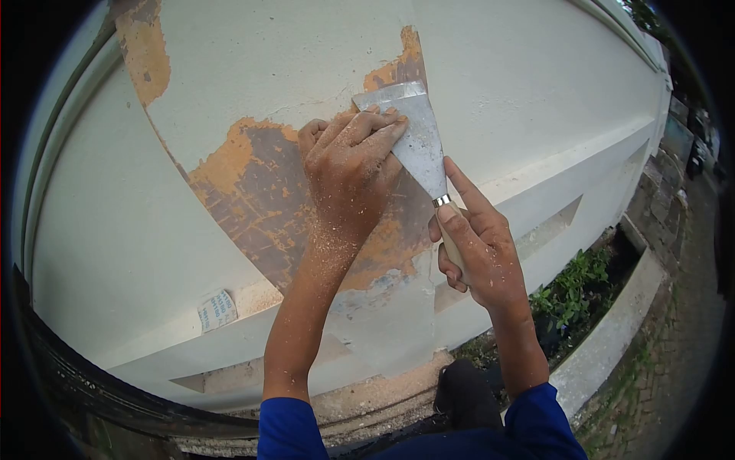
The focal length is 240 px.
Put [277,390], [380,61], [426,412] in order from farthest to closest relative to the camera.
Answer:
[426,412] → [277,390] → [380,61]

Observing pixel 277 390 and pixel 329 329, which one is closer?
pixel 277 390

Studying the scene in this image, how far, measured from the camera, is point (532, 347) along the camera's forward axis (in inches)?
7.90

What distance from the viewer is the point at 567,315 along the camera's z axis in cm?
131.2

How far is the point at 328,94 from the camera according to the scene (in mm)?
183

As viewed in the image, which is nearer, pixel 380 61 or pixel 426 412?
pixel 380 61

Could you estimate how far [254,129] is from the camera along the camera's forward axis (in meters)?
0.18

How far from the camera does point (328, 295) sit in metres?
0.23

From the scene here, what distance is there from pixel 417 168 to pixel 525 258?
922mm

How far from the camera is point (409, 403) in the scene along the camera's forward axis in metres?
0.99

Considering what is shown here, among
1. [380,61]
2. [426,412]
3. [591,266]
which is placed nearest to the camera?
[380,61]

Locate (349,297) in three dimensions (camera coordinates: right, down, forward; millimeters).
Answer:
(-45, 104, 420)

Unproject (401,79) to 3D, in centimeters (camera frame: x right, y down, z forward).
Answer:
(2.8, -15.9, 19.3)

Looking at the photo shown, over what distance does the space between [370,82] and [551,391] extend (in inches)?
17.37

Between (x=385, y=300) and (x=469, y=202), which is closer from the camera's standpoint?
(x=469, y=202)

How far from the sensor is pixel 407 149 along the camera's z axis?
0.20 metres

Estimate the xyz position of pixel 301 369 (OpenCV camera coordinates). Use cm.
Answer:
(-9.8, 17.5, 27.4)

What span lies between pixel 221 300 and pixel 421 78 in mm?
474

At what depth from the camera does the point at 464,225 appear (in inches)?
7.07

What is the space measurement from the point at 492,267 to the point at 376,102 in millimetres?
177

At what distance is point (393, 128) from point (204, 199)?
204mm

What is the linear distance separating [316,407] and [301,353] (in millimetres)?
1136

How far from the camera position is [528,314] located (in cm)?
18.0
